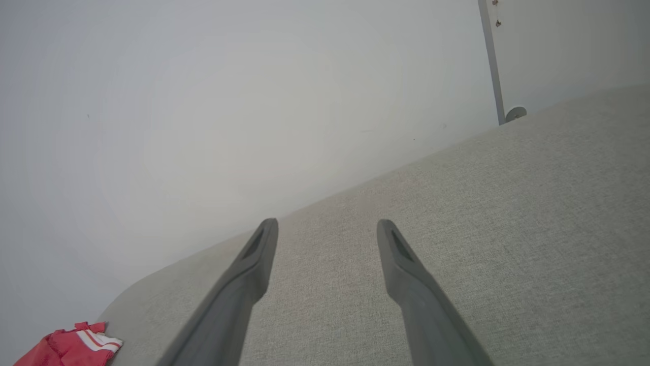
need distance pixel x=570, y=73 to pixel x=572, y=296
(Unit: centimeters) That's roughly 60.3 cm.
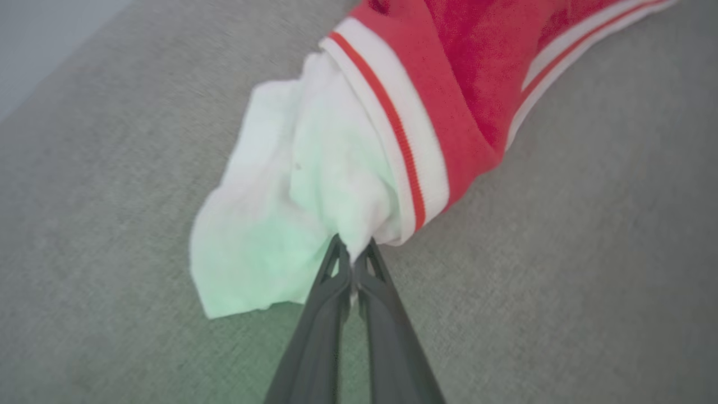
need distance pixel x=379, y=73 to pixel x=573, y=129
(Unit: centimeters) That's roughly 11.3 cm.
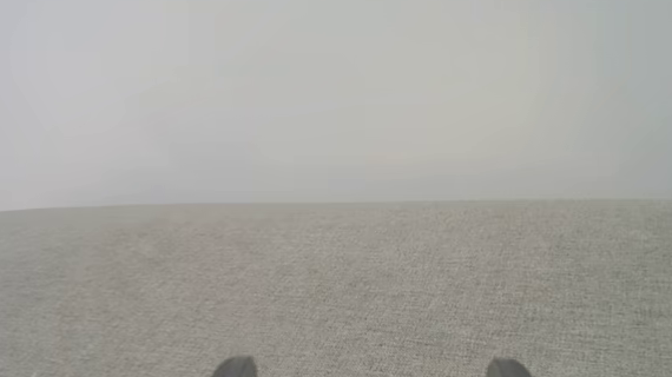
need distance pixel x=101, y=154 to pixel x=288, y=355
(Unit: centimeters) That's roughly 50.9 cm.
